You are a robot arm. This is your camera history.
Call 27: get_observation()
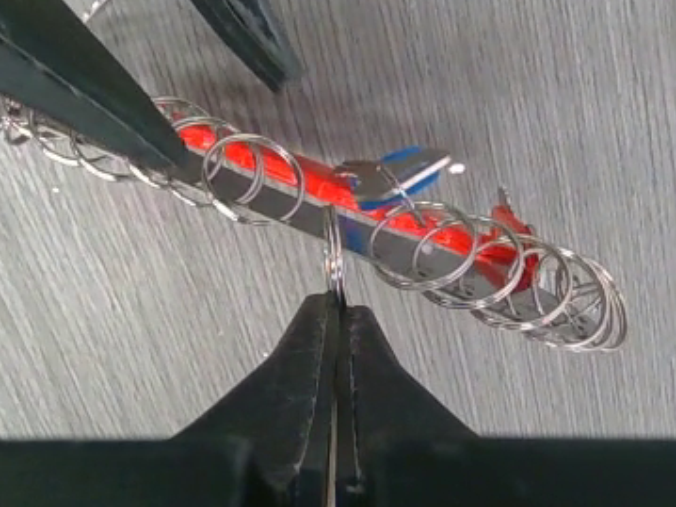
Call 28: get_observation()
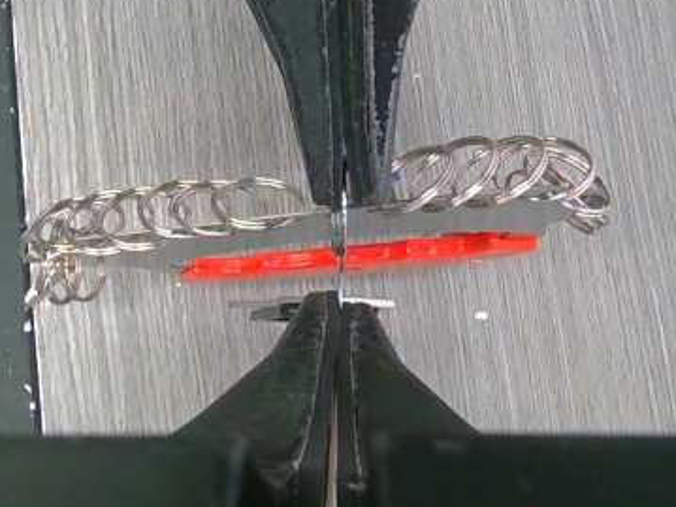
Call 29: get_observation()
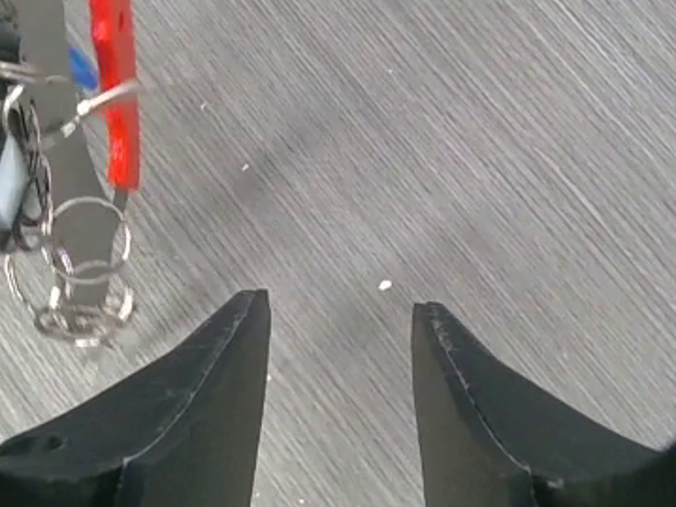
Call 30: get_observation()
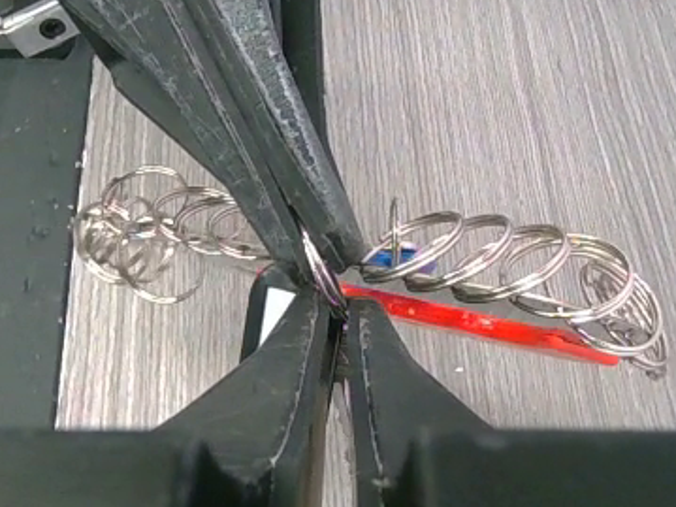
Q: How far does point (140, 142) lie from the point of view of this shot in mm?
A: ~359 mm
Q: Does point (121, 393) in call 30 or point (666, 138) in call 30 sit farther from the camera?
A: point (666, 138) in call 30
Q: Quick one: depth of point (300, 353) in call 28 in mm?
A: ~110 mm
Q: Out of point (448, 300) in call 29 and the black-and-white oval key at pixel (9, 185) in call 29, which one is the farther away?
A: point (448, 300) in call 29
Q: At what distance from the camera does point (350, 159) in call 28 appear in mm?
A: ~141 mm
